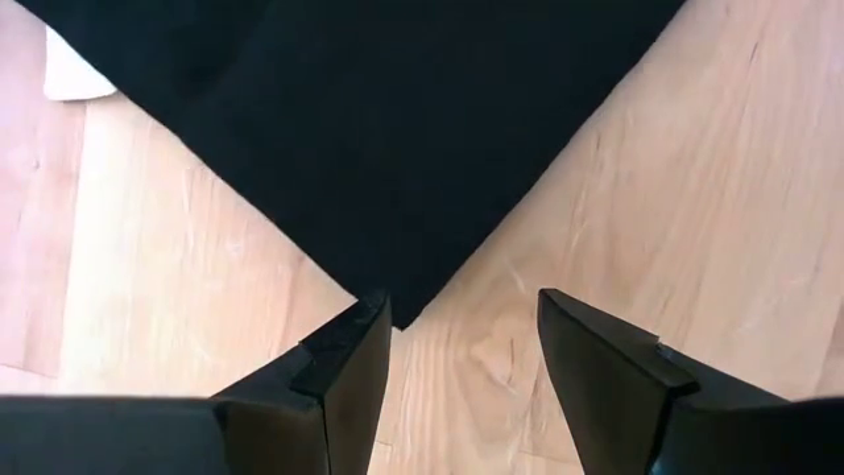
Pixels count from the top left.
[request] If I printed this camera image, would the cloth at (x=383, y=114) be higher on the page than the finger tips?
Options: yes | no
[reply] yes
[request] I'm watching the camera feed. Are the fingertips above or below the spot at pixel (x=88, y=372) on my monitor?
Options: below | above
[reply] above
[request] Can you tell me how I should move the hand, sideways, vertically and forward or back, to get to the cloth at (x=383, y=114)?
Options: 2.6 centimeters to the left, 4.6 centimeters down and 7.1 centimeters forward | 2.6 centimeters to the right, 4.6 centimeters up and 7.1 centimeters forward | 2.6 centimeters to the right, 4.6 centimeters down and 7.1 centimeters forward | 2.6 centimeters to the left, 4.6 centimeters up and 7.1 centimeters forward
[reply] 2.6 centimeters to the left, 4.6 centimeters up and 7.1 centimeters forward
